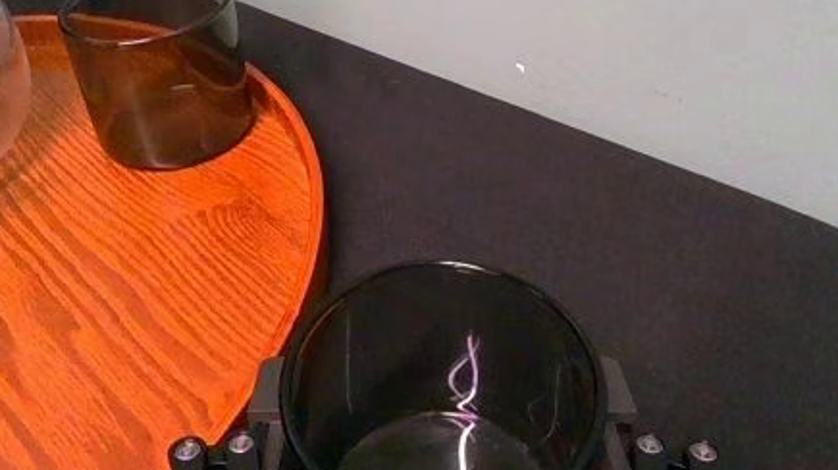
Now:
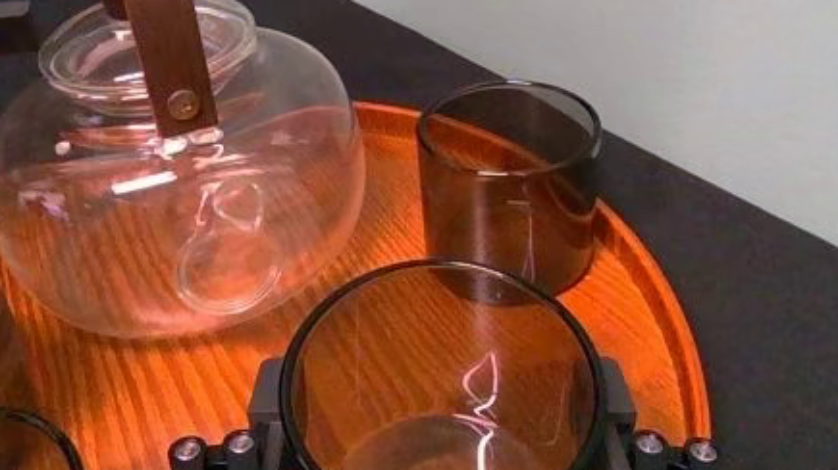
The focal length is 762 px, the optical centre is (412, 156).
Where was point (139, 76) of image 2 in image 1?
out of view
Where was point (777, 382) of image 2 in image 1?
[403, 196]
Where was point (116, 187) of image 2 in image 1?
out of view
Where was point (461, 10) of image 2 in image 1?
out of view
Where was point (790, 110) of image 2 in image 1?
out of view
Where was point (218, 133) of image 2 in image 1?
out of view
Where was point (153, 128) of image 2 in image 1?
out of view
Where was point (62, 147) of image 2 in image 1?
out of view
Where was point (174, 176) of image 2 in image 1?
out of view
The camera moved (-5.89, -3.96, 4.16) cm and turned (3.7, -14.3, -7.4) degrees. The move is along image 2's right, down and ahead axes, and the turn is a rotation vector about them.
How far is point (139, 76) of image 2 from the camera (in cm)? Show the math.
Match in image 1: out of view, so can't triangulate
Estimated depth ≈ 27.3 cm
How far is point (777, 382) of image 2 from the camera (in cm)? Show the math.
Match in image 1: (403, 196)
Lens distortion: small
With the camera's turn undone = (403, 196) rotated by (-3.7, 14.3, 7.4) degrees = (588, 259)
Shift in x = 588 − 777 = -189 px
Pixels from centre = 588 − 412 = 176 px
Depth = (focal length × move right − pixels from centre × move ahead) ÷ shift = (762 × (-5.89) − 176 × 4.16) ÷ (-189) = (-4488.18 − 732.16) ÷ (-189) = -5220.34 ÷ (-189) = 27.6 cm
